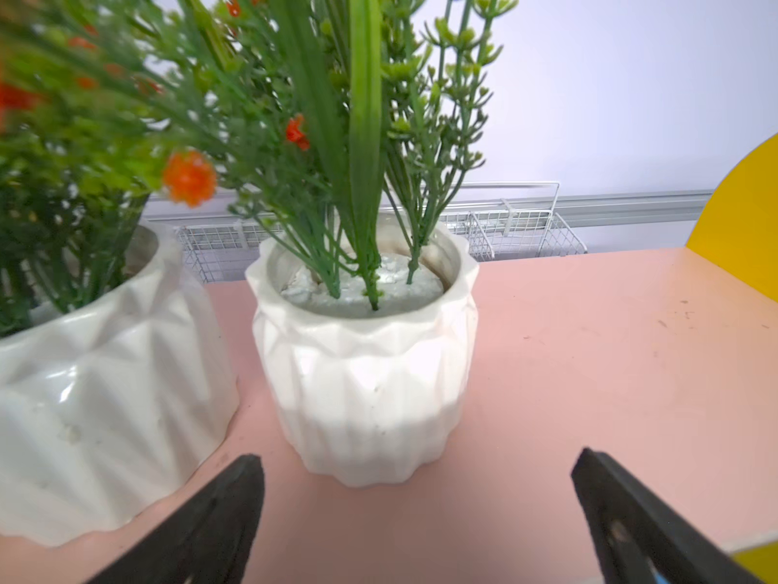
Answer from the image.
**Is it a move to the right to line the TCP up with the white pot near [91, 406]? (Y/N)**
N.

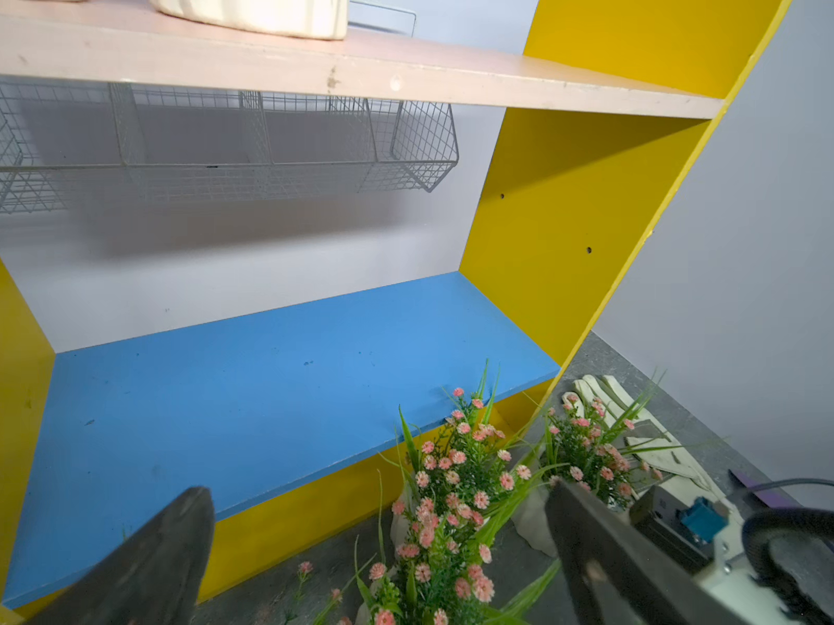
**Is it a move to the right to line the TCP up with the blue board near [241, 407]? (Y/N)**
N.

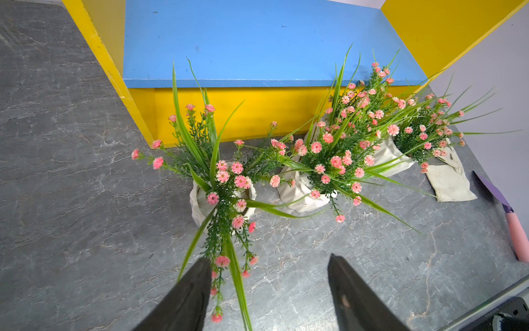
**Is it a move to the right to line the TCP up with the white pot near [201, 208]? (Y/N)**
N.

